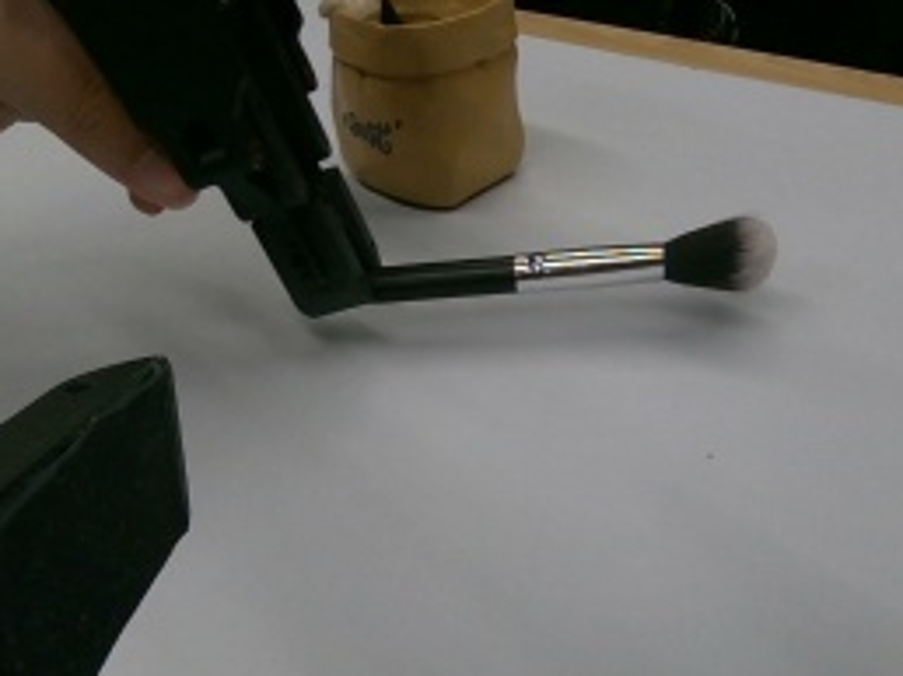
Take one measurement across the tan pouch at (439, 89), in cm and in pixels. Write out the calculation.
Real span ≈ 7.4 cm
Opposite edges: (333, 95), (511, 86)
Apparent span = sqrt((511 - 333)^2 + (95 - 86)^2) = 178 px
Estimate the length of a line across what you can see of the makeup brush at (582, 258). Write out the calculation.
Real span ≈ 11.5 cm
Opposite edges: (414, 264), (774, 252)
Apparent span = sqrt((774 - 414)^2 + (264 - 252)^2) = 360 px
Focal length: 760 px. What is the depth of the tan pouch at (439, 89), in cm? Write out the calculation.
Depth = focal length * real span / apparent span = 760 * 7.4 / 178 = 31.6 cm
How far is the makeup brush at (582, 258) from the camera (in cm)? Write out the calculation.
Depth = focal length * real span / apparent span = 760 * 11.5 / 360 = 24.3 cm
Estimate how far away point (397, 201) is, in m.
0.33
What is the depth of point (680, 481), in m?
0.20
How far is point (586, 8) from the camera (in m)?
1.53
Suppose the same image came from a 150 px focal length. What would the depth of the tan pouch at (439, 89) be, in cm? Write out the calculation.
Depth = focal length * real span / apparent span = 150 * 7.4 / 178 = 6.2 cm
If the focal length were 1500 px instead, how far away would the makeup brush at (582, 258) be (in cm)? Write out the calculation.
Depth = focal length * real span / apparent span = 1500 * 11.5 / 360 = 47.9 cm
